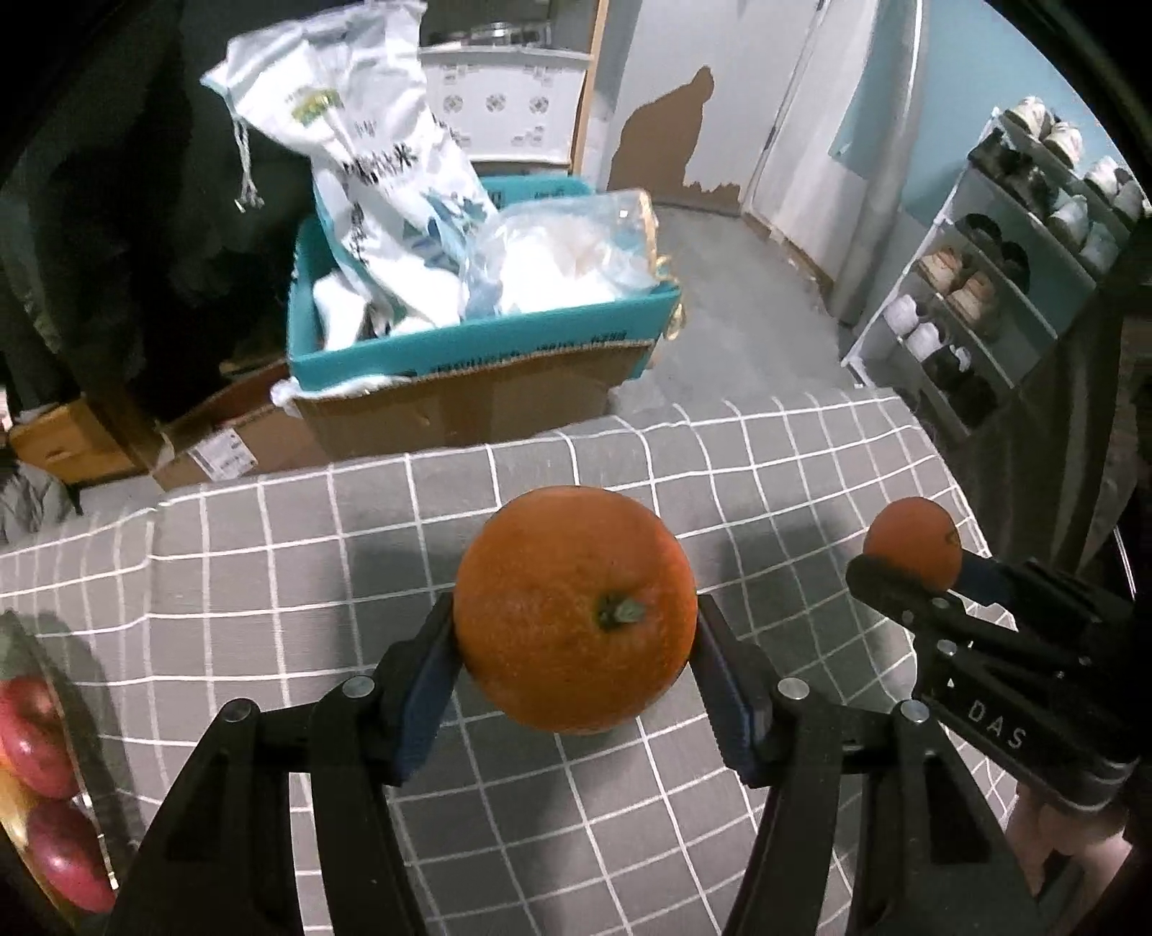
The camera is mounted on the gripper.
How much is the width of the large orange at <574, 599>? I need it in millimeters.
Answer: Around 55 millimeters across.
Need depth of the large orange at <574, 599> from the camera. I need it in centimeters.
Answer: About 8.5 centimeters from the camera.
